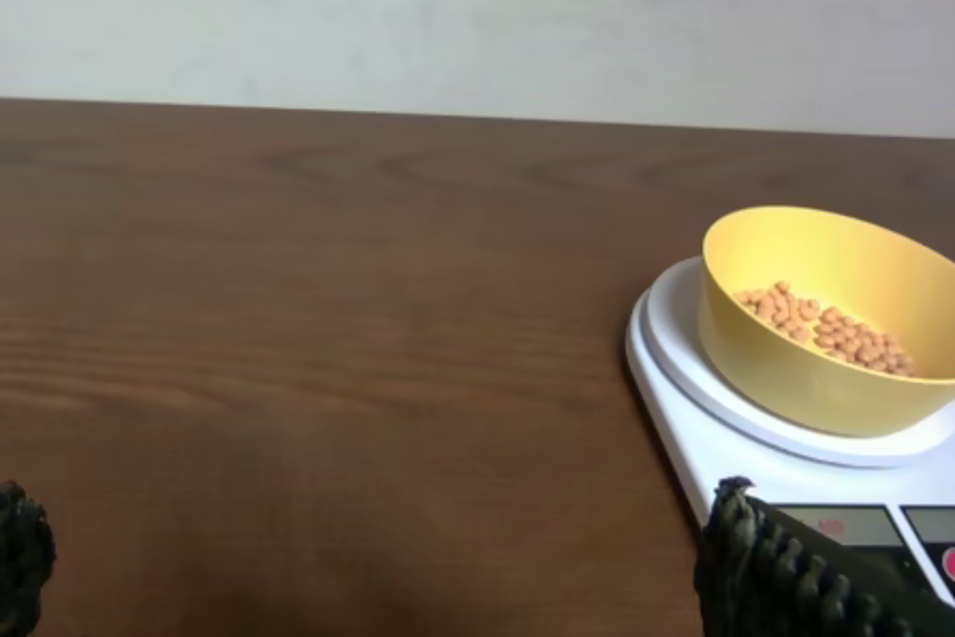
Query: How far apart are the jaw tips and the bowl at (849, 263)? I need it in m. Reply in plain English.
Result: I'd put it at 0.334 m.
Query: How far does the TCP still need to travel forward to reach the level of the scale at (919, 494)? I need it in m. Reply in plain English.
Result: About 0.145 m along the axis.
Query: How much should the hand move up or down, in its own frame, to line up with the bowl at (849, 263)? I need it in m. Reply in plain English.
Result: For the arm to point straight at the bowl at (849, 263), its up/down shift in gripper coordinates is 0.064 m down.
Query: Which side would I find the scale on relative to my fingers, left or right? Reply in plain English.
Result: Looks like right.
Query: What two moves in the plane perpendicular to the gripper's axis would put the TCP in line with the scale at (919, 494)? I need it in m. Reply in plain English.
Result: Move 0.220 m to the right and 0.126 m down.
